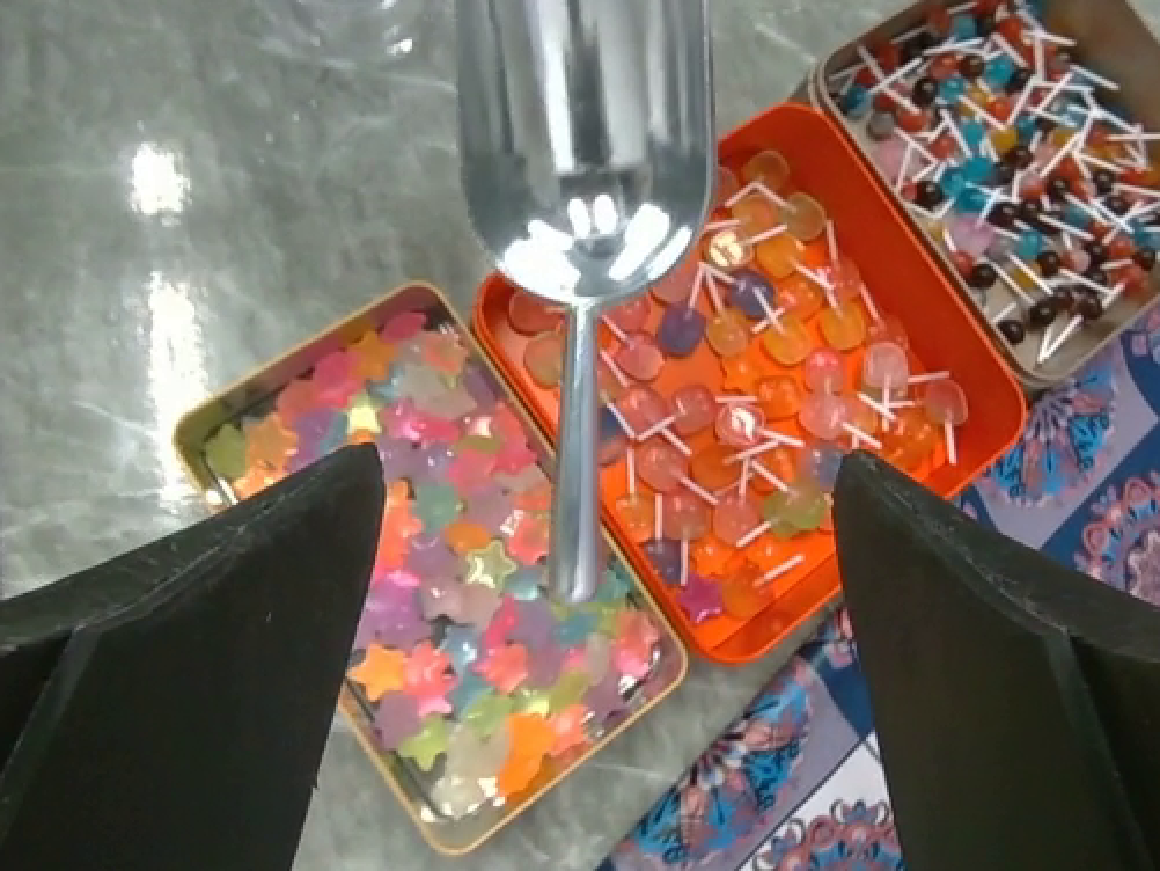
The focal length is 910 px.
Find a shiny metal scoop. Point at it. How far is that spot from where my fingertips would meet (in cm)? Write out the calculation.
Where the fingertips would meet: pixel (601, 470), depth ~ 14.9 cm
Shiny metal scoop: pixel (582, 24), depth ~ 20.3 cm
Forward = object depth - fingertip depth = 20.3 - 14.9 = 5.4 cm
Right of the fingertips ~ -0.6 cm
Down from the fingertips ~ -9.3 cm
Distance = sqrt(forward**2 + right**2 + down**2) = sqrt(5.4**2 + (-0.6)**2 + (-9.3)**2) = 10.8 cm
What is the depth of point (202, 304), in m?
0.39
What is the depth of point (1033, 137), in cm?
48.4
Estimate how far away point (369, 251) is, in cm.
41.0
